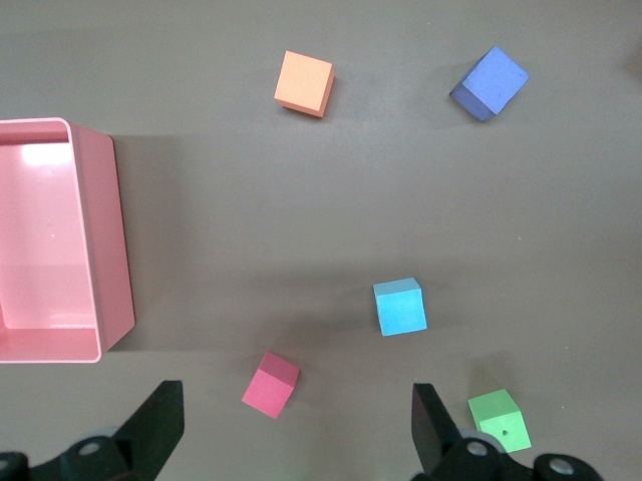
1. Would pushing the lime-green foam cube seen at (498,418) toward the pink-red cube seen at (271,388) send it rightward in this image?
No
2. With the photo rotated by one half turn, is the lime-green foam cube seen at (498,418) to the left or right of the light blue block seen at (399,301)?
Left
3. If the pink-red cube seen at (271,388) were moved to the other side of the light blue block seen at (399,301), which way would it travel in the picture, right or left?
Right
